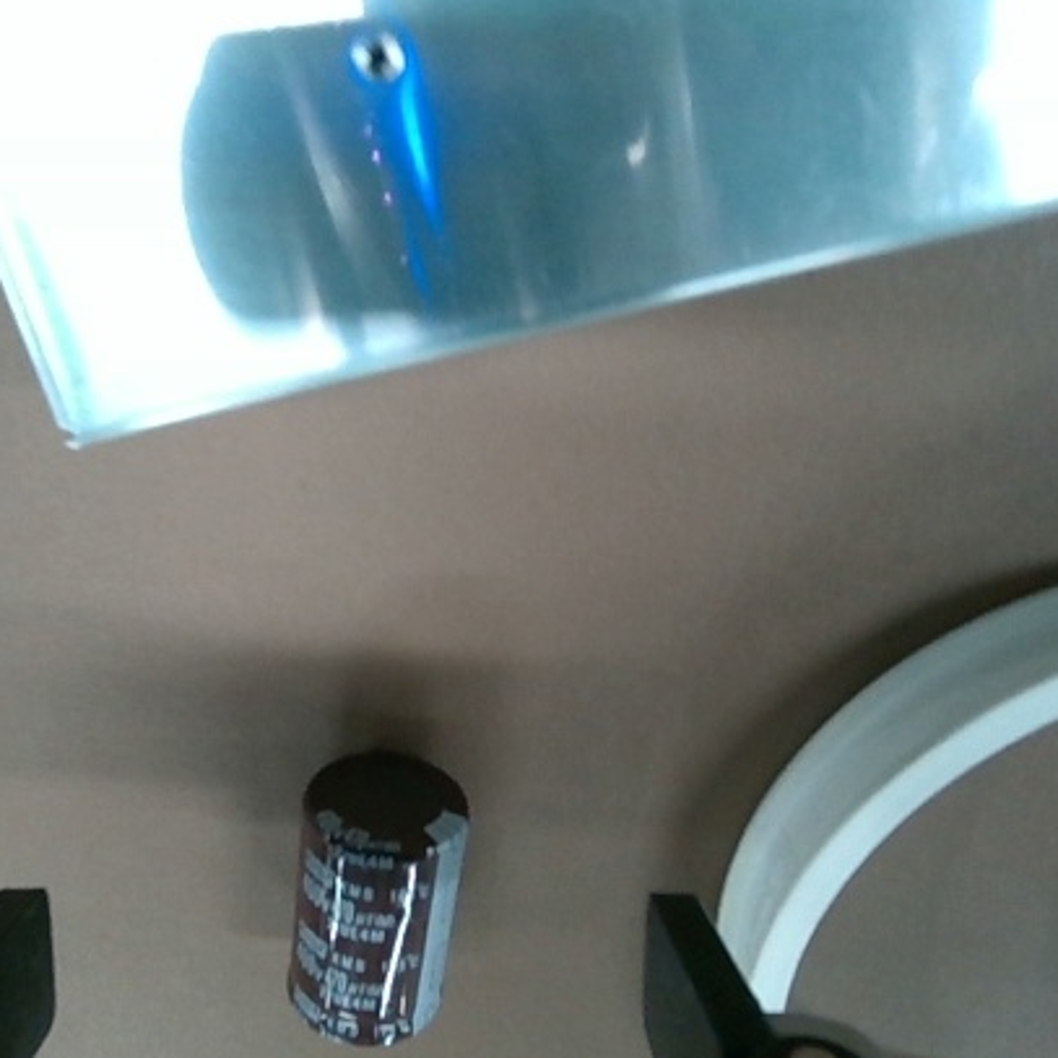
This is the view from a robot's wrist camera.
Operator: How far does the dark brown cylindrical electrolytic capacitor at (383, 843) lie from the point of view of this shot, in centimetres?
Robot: 16.9 centimetres
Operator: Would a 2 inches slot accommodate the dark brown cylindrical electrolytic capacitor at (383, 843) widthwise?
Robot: yes
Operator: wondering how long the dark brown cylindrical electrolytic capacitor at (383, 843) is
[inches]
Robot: 2.1 inches
